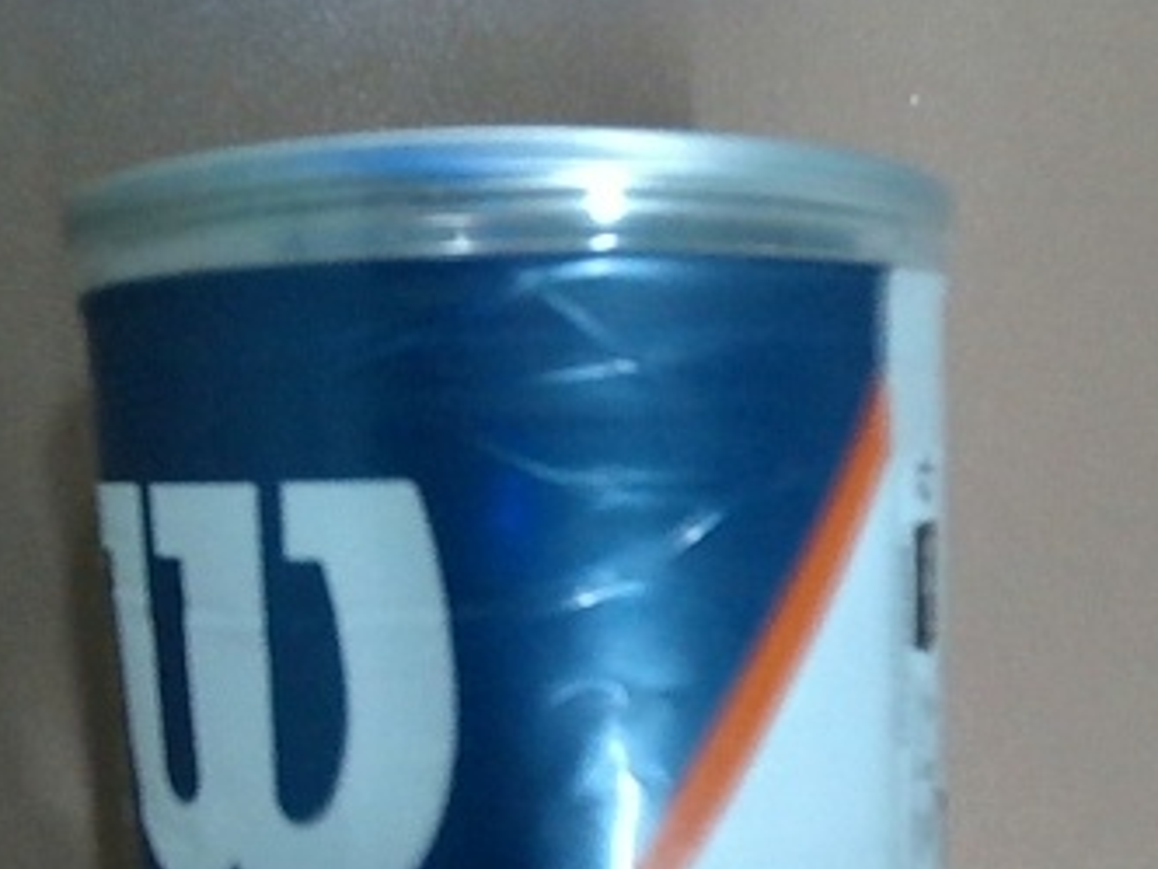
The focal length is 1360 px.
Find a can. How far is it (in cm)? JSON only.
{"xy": [521, 448], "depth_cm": 10.0}
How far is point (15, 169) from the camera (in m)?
0.152
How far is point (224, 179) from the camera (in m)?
0.099
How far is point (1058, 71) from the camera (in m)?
0.185
